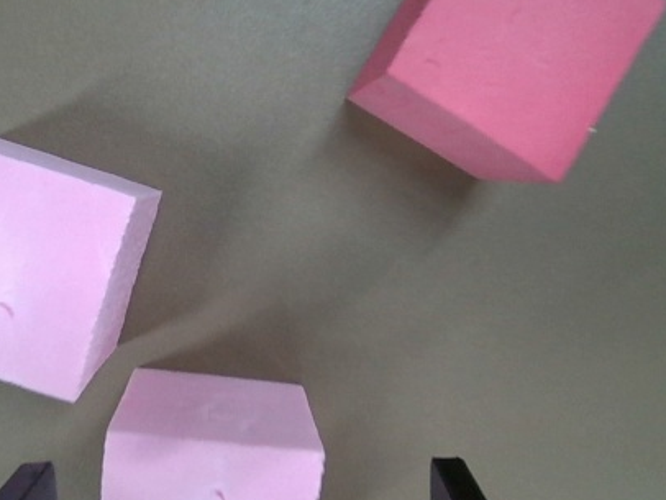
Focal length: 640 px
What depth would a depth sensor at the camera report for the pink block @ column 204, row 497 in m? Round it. 0.18 m
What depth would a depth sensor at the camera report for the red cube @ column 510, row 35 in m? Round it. 0.18 m
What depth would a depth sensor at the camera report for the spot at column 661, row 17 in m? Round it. 0.25 m
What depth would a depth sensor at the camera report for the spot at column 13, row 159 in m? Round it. 0.16 m
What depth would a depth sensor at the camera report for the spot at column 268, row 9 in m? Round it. 0.22 m
